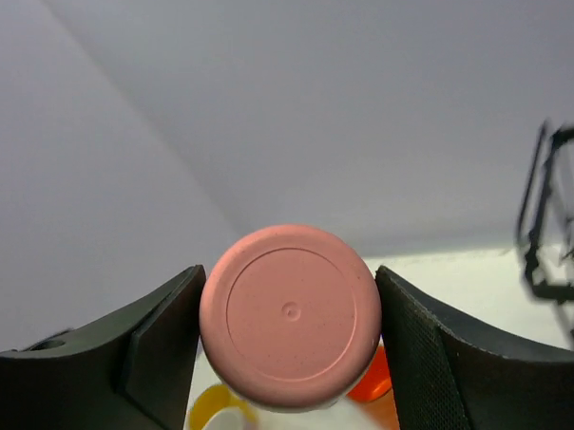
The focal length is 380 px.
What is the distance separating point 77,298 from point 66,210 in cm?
19.2

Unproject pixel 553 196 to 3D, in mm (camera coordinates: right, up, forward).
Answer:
(395, 27, 543)

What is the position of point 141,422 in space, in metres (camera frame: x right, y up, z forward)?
(-0.034, -0.048, 0.085)

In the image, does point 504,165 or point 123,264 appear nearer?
point 504,165

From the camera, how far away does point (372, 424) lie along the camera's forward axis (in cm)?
51.4

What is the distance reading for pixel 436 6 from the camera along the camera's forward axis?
18.13 inches

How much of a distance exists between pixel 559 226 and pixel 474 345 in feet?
2.053

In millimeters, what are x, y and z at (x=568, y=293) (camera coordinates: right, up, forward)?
(198, -55, 256)

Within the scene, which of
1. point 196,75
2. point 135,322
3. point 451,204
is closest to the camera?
point 135,322

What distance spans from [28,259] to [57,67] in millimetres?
434

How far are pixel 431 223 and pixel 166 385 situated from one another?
66.3 centimetres

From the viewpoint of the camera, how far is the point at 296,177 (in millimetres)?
787

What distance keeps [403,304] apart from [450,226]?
620 millimetres

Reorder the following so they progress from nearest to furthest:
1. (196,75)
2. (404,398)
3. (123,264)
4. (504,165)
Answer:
(404,398) → (504,165) → (196,75) → (123,264)

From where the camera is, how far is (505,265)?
0.587 meters

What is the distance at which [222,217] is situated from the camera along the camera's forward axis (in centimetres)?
103.7

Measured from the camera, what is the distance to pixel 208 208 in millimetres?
1033

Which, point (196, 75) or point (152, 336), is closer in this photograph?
point (152, 336)

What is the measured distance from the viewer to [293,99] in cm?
66.0

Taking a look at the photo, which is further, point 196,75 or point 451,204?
point 196,75

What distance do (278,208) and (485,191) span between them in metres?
0.447

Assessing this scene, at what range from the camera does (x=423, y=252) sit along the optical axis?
730 millimetres

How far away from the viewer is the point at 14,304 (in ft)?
2.363
